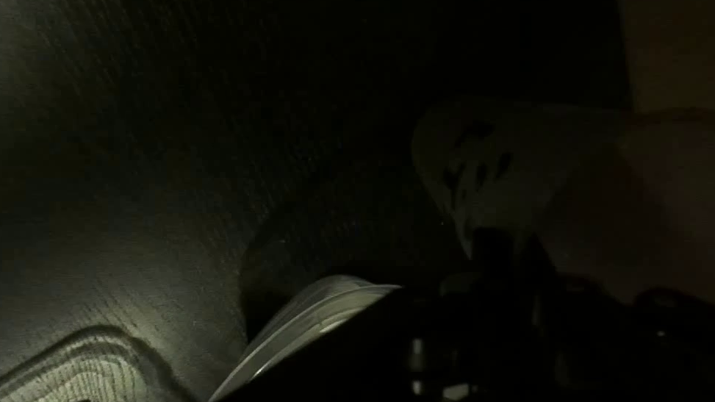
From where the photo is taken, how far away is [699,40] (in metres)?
0.29

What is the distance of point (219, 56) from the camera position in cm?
30.4

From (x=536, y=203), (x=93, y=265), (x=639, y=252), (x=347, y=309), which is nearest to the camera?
(x=536, y=203)

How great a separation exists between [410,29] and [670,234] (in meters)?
0.19

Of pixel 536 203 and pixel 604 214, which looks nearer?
pixel 536 203

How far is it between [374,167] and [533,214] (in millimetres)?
203

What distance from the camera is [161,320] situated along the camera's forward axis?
1.142 feet

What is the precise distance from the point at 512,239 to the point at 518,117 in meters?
0.07

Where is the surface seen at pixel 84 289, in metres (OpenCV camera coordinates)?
(-0.159, 0.052, 0.332)

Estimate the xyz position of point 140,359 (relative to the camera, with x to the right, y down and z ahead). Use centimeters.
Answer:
(-13.6, 10.1, 35.4)

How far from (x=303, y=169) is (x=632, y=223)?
196 mm

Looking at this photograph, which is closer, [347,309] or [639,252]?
[639,252]

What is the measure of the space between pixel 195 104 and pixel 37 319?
0.517 ft

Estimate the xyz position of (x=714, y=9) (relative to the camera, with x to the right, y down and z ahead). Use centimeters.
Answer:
(18.8, -10.1, 27.0)

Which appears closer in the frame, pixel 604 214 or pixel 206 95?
pixel 604 214

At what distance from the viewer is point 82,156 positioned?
30.7 cm

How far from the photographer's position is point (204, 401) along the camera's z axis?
37.4 centimetres

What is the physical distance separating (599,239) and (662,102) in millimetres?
174

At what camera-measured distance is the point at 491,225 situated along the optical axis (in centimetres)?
16.9

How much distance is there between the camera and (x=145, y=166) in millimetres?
316

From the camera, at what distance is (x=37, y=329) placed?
0.34m

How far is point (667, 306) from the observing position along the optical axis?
0.11 meters

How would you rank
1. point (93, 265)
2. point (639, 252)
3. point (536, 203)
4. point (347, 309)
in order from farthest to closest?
point (93, 265) → point (347, 309) → point (639, 252) → point (536, 203)
